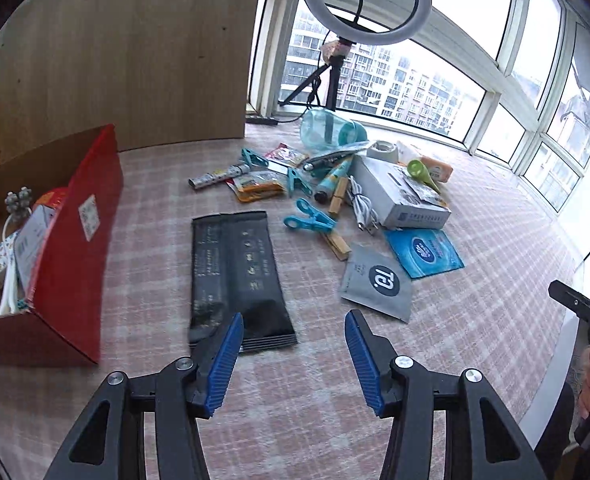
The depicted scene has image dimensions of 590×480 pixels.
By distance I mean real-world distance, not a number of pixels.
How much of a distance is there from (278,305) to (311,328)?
0.109 ft

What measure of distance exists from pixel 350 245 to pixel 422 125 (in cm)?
72.6

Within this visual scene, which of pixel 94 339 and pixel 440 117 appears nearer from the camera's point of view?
pixel 94 339

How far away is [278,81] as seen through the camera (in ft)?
1.472

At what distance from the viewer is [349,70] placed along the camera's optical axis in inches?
20.44

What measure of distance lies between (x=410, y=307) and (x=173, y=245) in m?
0.238

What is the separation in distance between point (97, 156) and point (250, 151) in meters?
0.219

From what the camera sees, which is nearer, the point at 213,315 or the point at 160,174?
the point at 213,315

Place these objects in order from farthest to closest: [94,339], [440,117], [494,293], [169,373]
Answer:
1. [440,117]
2. [494,293]
3. [94,339]
4. [169,373]

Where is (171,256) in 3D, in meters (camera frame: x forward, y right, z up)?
(0.206, -0.114, -0.015)

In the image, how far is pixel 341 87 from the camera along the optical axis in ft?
1.812

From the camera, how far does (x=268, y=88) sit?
0.443 m

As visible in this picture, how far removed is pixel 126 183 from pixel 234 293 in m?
0.232

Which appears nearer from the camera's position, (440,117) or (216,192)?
(216,192)

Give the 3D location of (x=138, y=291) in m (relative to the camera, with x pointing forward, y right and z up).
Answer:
(0.174, -0.133, -0.042)

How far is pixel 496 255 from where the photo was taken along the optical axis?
1.053ft

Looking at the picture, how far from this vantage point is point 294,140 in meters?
0.433

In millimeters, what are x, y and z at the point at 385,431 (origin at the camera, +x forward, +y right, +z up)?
(131, 67, -140)

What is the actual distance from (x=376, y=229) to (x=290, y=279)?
13.2 cm

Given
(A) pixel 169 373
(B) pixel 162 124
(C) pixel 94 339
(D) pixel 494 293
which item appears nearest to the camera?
(A) pixel 169 373

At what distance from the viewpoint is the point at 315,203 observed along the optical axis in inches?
11.87

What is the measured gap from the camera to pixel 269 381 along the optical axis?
0.492 feet

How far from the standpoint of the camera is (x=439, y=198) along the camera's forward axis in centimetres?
29.7
